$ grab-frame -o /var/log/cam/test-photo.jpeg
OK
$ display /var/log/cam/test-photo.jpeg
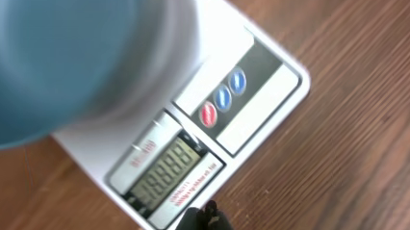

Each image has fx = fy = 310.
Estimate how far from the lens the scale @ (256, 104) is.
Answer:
20.0 centimeters
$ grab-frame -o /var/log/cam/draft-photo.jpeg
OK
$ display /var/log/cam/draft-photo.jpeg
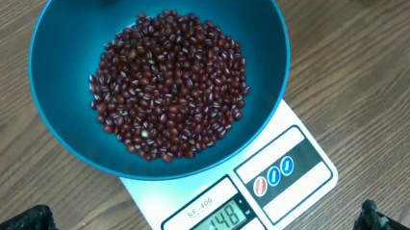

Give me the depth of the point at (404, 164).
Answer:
28.2 centimeters
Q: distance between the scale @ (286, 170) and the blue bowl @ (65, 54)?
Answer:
19.8 centimeters
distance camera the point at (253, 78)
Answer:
24.8 centimeters
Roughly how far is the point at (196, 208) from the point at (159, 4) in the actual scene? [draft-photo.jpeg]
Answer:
17.4 centimeters
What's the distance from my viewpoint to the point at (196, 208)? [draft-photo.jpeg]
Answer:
25.3 centimeters
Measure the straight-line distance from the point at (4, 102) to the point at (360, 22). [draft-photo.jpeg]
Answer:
36.6 centimeters
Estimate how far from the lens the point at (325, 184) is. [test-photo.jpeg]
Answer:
20.5 centimeters
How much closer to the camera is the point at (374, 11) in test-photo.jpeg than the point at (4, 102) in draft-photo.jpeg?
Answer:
10.0 centimeters
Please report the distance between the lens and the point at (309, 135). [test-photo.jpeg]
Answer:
20.8 centimeters
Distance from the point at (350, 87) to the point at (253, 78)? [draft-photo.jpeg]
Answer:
11.8 centimeters
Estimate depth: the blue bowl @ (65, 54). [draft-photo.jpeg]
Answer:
23.1 centimeters
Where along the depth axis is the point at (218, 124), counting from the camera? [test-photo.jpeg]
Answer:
20.5 centimeters
